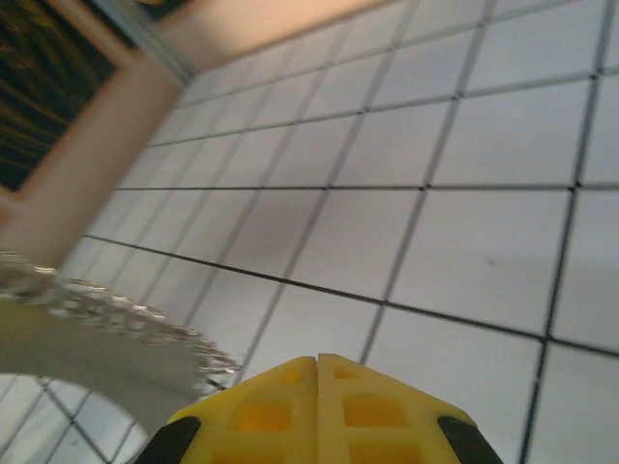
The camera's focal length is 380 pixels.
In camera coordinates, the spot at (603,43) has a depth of 11 in.
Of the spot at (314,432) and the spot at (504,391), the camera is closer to the spot at (314,432).
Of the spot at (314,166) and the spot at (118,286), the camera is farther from the spot at (118,286).
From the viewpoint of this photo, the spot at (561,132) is 10 in away.
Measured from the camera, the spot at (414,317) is 10 in away.
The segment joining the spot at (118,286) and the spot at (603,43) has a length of 22 in.
